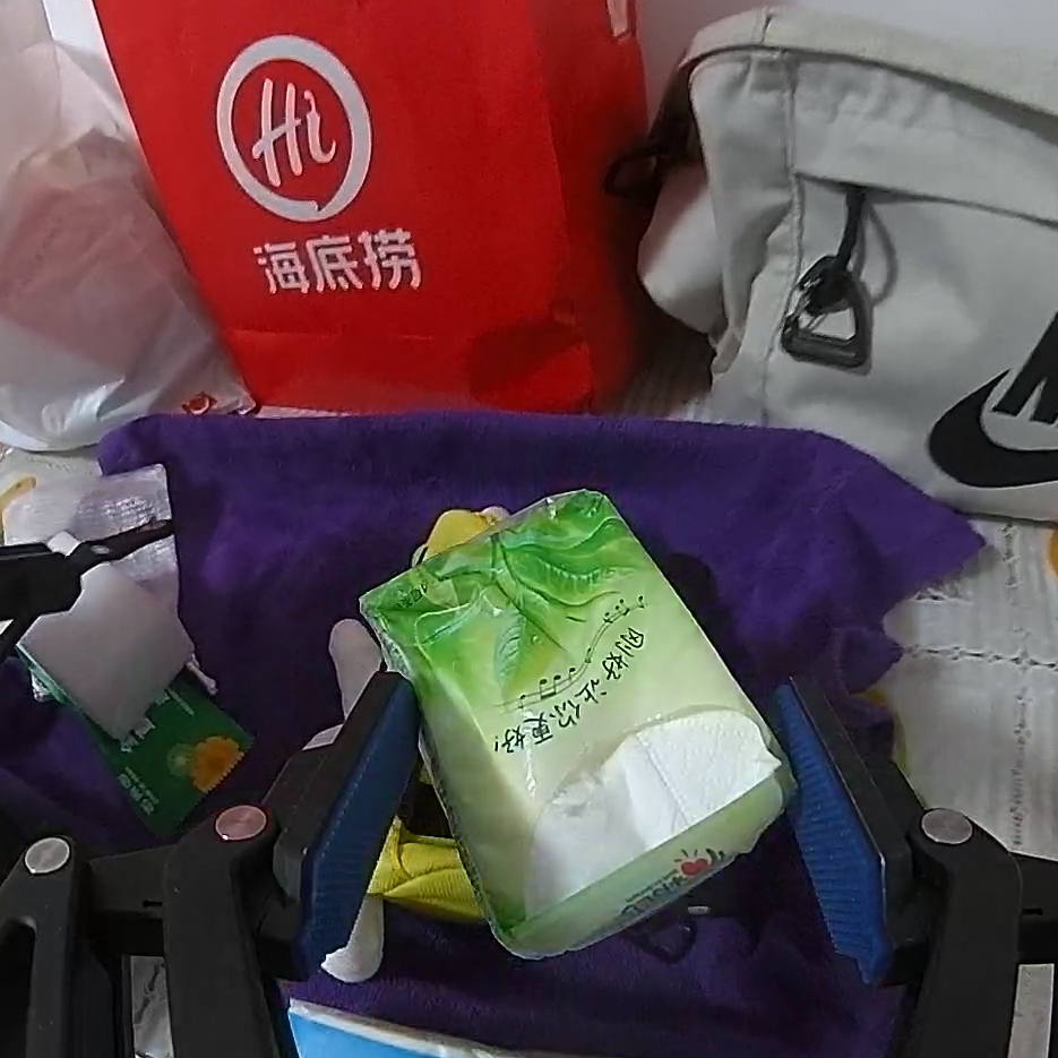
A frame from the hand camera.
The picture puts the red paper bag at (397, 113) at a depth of 22.4 centimeters.
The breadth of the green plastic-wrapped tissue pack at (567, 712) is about 5.1 centimeters.
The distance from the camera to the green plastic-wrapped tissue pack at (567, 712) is 10.7 centimeters.
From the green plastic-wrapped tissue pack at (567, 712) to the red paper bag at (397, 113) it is 22.6 centimeters.
